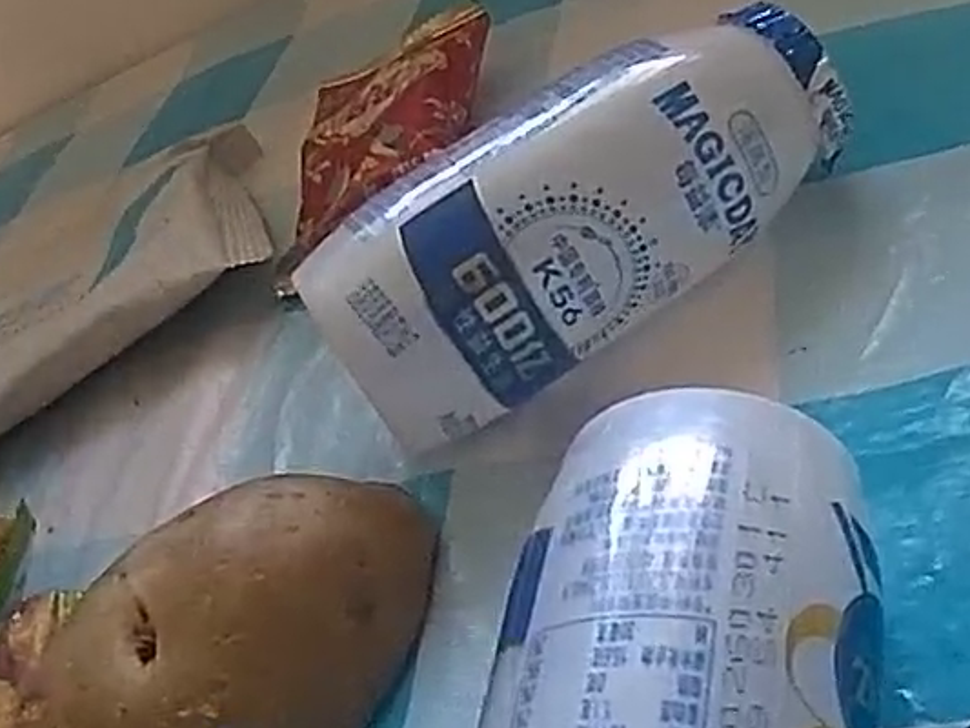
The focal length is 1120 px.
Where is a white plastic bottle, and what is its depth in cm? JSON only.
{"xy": [483, 275], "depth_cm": 16.5}
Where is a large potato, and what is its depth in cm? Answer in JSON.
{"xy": [270, 614], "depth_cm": 15.5}
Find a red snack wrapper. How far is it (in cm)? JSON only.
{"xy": [383, 121], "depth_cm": 24.8}
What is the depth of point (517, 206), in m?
0.166
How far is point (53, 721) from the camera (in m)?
0.153
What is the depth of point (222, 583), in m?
0.157
